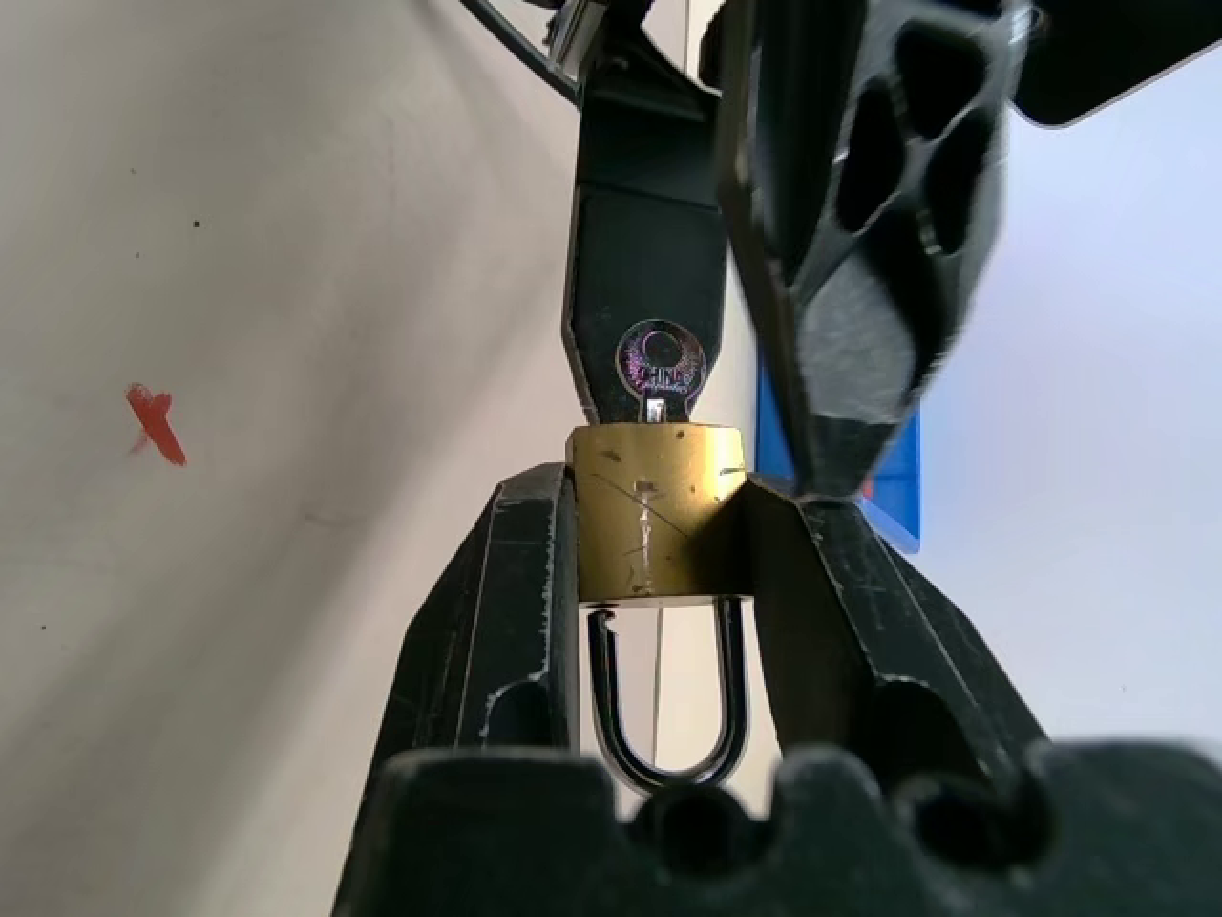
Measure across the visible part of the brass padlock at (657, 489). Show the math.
Actual size ~ 2.3 cm
Opposite edges: (654, 424), (663, 596)
Size in the image = sqrt((663 - 654)**2 + (596 - 424)**2) = 172 px
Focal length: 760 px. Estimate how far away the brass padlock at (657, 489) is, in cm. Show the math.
Depth = focal length * actual size / size in the image = 760 * 2.3 / 172 = 10.2 cm
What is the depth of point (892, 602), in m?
0.068
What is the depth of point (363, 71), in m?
0.197
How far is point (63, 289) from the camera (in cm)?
13.1
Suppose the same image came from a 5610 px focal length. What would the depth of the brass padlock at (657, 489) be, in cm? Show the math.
Depth = focal length * actual size / size in the image = 5610 * 2.3 / 172 = 75.0 cm
